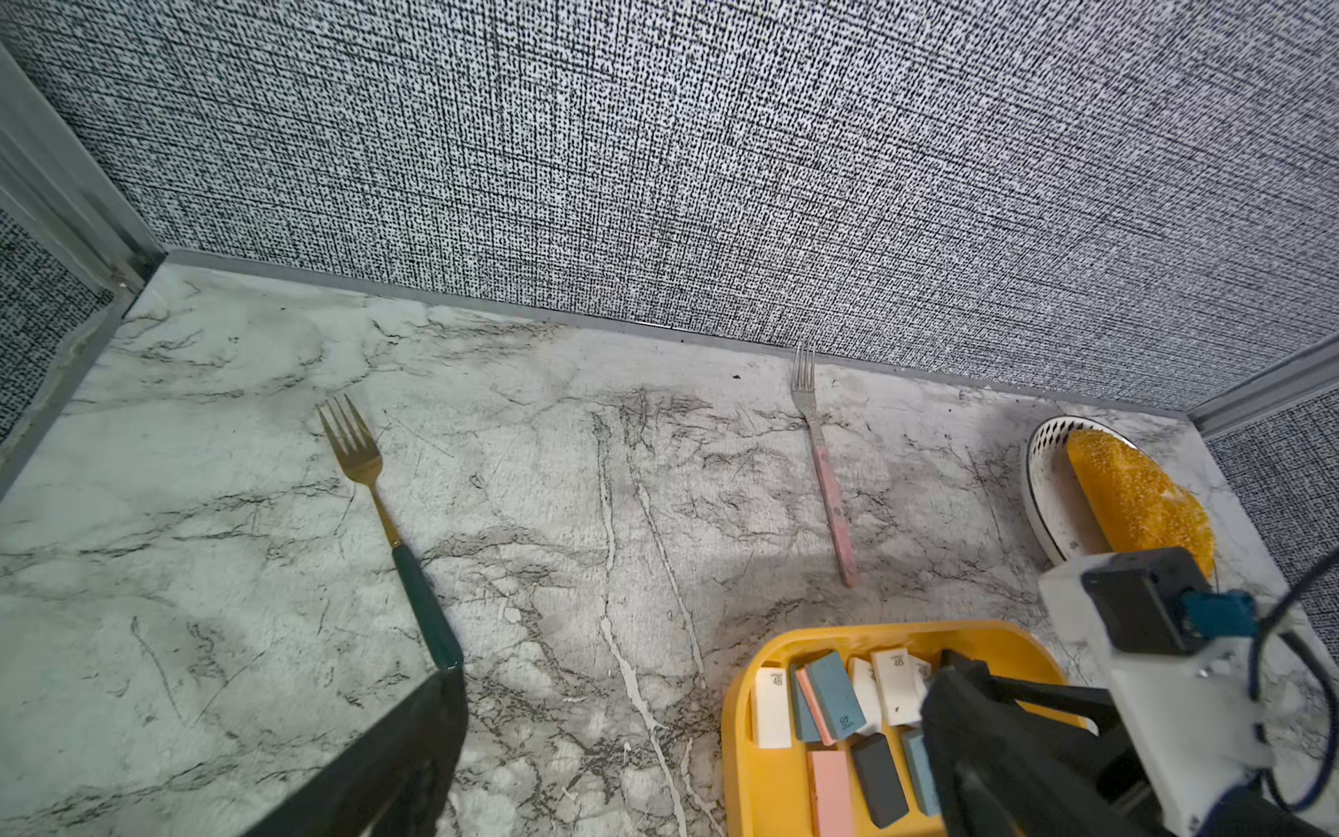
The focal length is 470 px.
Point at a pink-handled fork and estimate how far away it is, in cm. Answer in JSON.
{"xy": [802, 376], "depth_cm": 45.3}
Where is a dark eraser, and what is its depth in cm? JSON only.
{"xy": [876, 768], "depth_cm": 30.0}
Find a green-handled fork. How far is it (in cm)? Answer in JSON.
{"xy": [351, 440], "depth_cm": 32.2}
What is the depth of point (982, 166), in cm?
35.9
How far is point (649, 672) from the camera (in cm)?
30.8
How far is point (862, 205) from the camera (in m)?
0.381
